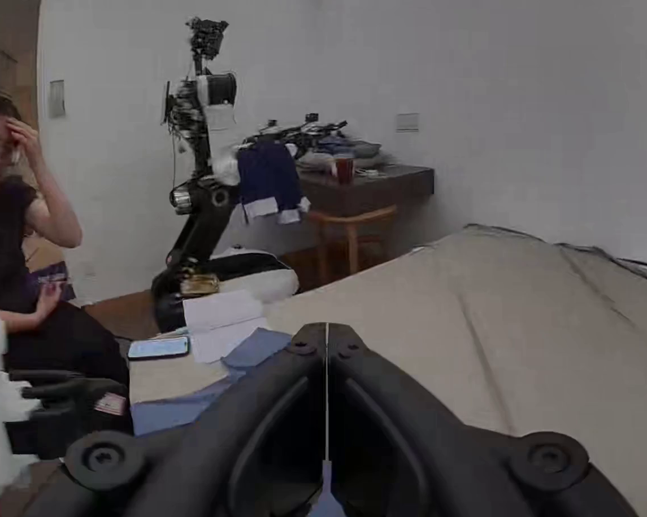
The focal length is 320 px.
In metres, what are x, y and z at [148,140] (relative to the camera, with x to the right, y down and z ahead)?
(-1.031, -0.650, 1.608)

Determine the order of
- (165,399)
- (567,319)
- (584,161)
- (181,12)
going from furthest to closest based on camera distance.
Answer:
1. (181,12)
2. (584,161)
3. (567,319)
4. (165,399)

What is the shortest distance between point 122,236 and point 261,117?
1.166 m

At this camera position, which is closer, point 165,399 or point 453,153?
point 165,399

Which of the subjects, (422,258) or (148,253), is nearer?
(422,258)

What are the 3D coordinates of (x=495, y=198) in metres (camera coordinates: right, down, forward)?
(0.788, -0.245, 1.314)

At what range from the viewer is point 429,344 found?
0.715 meters

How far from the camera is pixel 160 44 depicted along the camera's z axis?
4.694 ft

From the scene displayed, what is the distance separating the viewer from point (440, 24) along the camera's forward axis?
1.194 meters

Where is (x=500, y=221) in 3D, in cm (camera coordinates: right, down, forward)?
(81.4, -14.2, 132.8)

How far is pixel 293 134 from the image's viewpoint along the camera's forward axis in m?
1.271

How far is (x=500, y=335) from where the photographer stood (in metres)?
0.695

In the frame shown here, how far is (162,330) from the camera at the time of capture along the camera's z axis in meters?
1.271

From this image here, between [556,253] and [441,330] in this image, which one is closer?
[441,330]

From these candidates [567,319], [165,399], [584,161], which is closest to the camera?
[165,399]

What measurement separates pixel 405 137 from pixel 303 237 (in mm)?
1021

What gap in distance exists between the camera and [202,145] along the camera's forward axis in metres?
1.234

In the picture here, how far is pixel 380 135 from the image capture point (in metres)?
1.821

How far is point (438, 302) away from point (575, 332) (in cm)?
38.6

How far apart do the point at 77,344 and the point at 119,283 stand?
4.656ft

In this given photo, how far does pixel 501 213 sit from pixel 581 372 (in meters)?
0.958

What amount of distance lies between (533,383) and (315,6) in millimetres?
2493

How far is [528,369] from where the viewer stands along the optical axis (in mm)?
573
